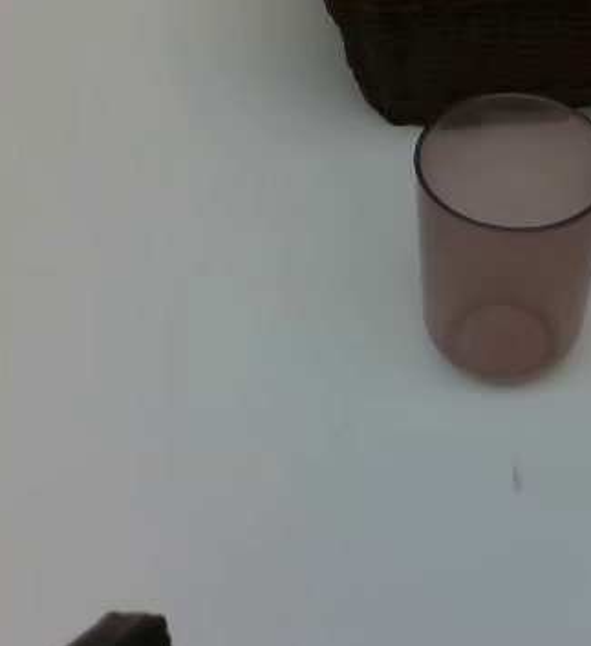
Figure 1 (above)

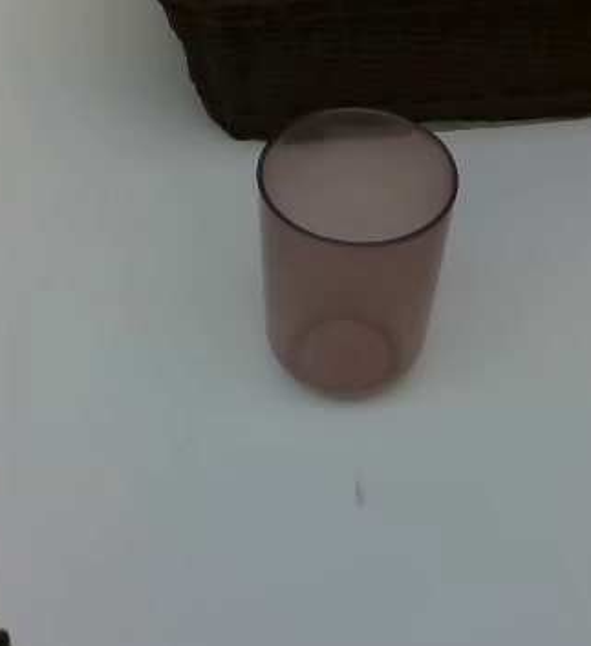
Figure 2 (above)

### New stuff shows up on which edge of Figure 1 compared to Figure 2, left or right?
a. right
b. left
b

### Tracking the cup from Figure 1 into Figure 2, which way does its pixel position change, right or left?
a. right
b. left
b

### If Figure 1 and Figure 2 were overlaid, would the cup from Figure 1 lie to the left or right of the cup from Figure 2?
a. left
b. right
b

